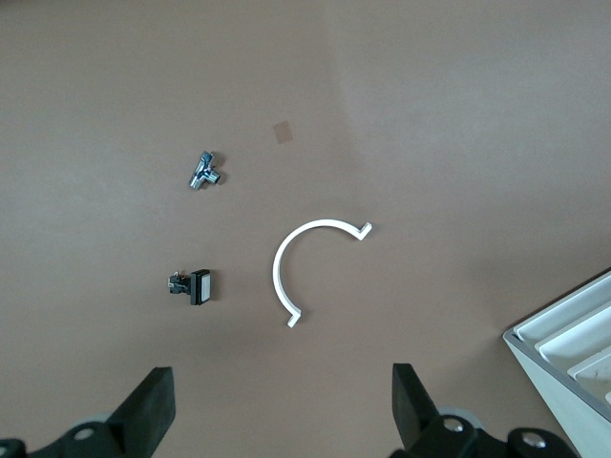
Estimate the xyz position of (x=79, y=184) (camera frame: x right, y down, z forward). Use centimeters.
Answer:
(-36.0, -7.6, 57.8)

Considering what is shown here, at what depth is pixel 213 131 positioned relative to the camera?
560 mm

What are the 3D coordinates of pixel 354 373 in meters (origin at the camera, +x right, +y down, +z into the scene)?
(0.074, 0.224, 0.589)

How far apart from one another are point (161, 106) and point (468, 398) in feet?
2.170

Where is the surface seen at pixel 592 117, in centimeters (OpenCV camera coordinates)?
(41.3, -16.8, 53.4)

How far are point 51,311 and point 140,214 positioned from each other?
226 mm

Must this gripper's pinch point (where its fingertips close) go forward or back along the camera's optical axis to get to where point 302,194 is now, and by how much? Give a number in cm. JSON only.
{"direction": "forward", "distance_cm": 40.0}

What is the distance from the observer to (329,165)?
1.830 ft

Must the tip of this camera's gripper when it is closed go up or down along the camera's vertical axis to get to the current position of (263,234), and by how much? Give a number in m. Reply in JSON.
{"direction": "up", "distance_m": 0.061}

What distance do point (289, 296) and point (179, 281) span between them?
0.173 metres

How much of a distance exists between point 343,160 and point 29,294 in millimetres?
552

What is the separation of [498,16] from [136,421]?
642 mm

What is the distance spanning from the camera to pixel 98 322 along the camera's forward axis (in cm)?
60.0

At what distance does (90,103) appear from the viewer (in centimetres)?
56.4

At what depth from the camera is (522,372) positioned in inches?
22.70

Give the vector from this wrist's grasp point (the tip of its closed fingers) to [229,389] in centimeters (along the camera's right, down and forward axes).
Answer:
(-11.8, 19.4, 43.7)

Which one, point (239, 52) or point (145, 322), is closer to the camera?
point (239, 52)

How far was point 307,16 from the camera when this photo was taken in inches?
21.15

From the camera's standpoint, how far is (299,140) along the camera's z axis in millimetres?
556

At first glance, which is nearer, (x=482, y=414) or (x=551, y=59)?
(x=551, y=59)

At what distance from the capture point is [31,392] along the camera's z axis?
0.617 meters

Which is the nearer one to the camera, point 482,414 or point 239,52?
point 239,52

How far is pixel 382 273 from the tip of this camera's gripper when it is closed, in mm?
425

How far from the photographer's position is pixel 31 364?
2.008 feet

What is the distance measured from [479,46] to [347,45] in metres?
0.192
